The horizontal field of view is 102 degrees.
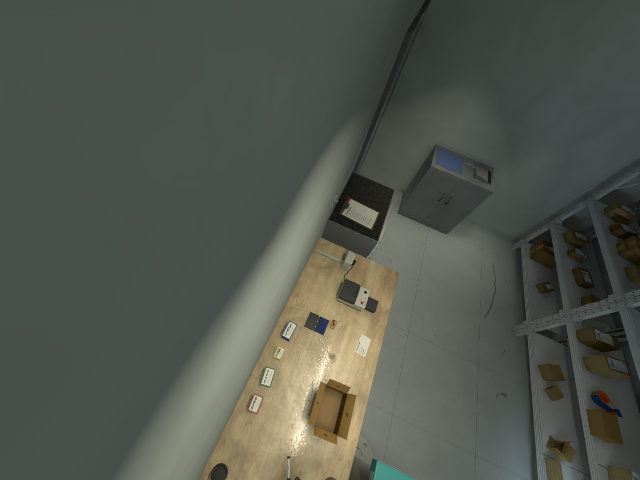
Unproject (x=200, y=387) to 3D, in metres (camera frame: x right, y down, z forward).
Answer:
(-0.258, 0.319, 0.556)

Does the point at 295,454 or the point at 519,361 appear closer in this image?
the point at 295,454

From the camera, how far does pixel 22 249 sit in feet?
0.410

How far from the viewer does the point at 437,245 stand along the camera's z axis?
350.2 centimetres

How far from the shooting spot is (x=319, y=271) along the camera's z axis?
1994 millimetres

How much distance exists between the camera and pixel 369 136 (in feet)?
7.603

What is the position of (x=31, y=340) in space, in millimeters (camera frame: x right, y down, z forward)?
(-167, 58, 149)

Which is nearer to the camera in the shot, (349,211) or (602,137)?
(349,211)

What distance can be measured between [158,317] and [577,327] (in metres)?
3.438

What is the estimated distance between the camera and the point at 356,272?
6.722ft

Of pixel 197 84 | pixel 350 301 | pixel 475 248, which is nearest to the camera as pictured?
pixel 197 84

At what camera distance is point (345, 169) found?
1.733 metres

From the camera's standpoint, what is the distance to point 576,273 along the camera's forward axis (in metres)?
2.728

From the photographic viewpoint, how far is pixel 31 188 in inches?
4.64

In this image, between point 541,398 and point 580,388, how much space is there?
0.414 metres

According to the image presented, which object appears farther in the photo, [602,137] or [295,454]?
[602,137]

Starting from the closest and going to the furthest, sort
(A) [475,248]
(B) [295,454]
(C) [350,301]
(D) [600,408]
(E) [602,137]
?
(B) [295,454] → (C) [350,301] → (D) [600,408] → (E) [602,137] → (A) [475,248]

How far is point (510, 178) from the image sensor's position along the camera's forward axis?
3149 mm

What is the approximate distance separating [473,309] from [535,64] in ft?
8.290

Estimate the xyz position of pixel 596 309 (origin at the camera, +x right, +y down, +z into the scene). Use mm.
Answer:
(2446, 615, 2277)

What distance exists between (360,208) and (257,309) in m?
1.667

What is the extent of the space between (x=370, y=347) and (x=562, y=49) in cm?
292.4

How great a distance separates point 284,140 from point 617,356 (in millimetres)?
3566
